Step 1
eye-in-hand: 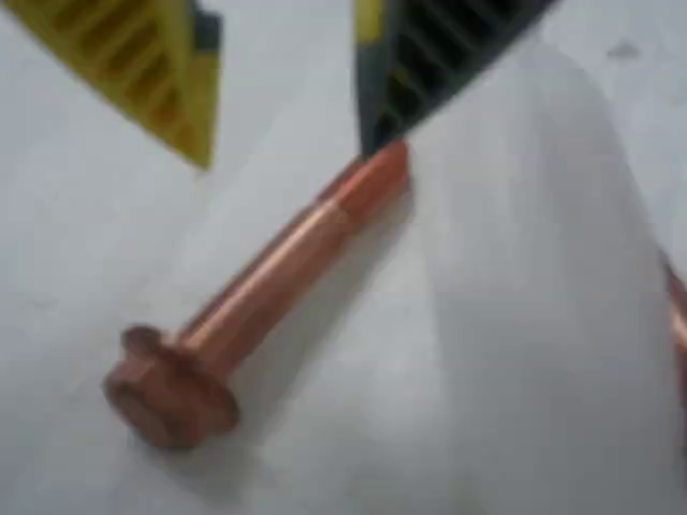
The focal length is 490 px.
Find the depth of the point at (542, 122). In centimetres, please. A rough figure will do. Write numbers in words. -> fourteen centimetres
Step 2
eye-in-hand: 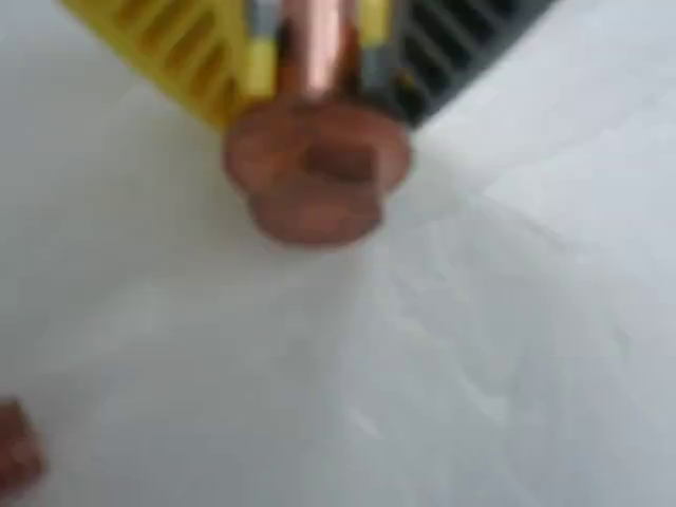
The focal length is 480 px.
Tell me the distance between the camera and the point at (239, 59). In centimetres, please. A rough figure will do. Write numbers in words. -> eight centimetres
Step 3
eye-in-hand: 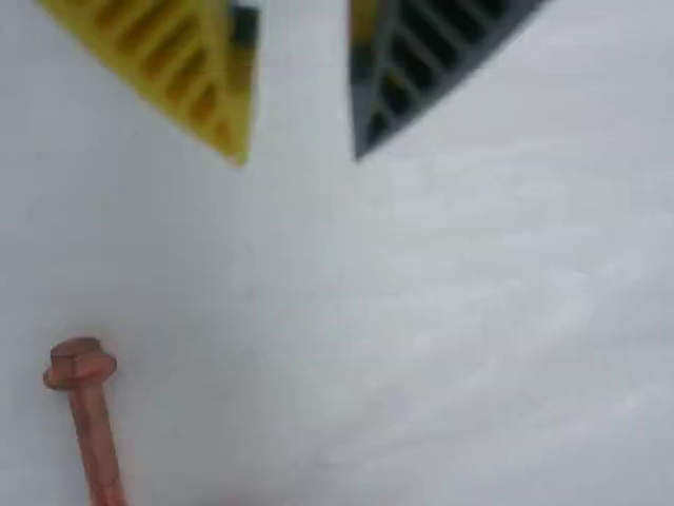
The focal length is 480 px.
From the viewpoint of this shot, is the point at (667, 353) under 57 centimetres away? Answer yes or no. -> yes
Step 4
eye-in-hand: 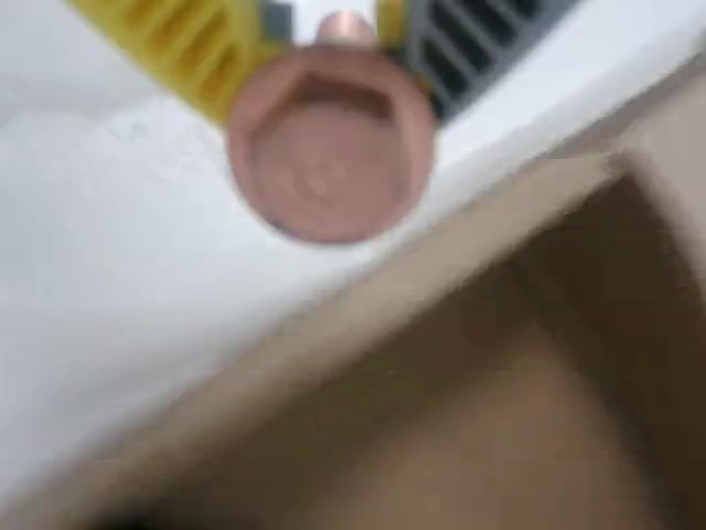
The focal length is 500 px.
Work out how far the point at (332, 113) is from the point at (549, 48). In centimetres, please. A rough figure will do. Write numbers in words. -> nineteen centimetres
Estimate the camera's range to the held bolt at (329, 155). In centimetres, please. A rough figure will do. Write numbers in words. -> seven centimetres
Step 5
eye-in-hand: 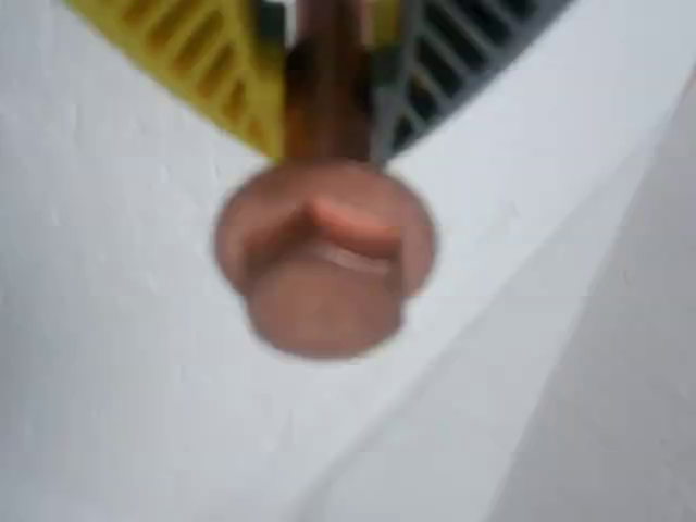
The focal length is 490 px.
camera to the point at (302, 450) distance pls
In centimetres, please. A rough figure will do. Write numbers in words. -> thirty centimetres
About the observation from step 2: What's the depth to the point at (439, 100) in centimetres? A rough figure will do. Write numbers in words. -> eight centimetres
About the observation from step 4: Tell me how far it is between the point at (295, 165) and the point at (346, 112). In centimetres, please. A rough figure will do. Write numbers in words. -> one centimetre
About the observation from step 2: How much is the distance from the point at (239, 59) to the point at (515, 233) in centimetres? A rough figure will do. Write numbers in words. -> seven centimetres
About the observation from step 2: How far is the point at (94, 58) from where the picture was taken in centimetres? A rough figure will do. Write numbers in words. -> ten centimetres
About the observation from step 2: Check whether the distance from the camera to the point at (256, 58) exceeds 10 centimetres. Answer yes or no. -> no
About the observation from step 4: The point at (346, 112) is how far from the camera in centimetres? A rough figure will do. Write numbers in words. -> seven centimetres
